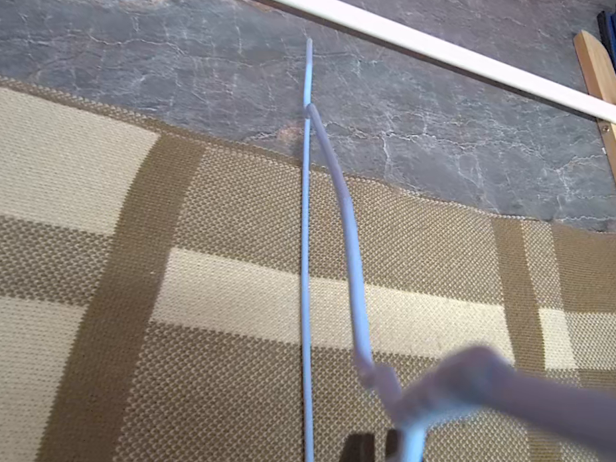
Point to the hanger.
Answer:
[350, 253]

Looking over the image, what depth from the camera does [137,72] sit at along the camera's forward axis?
25.4 centimetres

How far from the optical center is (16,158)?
0.21 metres

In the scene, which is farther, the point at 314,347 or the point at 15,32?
the point at 15,32

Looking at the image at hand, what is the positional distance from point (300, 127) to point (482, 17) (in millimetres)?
230

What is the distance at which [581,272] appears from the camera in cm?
25.9

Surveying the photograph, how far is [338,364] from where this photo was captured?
20.3cm

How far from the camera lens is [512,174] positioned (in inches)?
11.72

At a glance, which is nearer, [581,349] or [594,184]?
[581,349]

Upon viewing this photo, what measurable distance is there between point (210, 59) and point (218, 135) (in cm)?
5.1

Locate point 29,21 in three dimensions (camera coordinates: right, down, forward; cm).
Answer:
(-14.0, -10.2, 25.1)

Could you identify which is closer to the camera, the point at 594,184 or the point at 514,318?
the point at 514,318

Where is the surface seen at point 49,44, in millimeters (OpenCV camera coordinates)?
(-129, -90, 248)

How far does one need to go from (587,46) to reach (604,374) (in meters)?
0.30

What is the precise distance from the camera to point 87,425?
17.4cm

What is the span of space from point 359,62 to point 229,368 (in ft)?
0.69

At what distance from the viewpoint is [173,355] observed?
0.19 metres

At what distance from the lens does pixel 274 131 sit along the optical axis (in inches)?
10.28
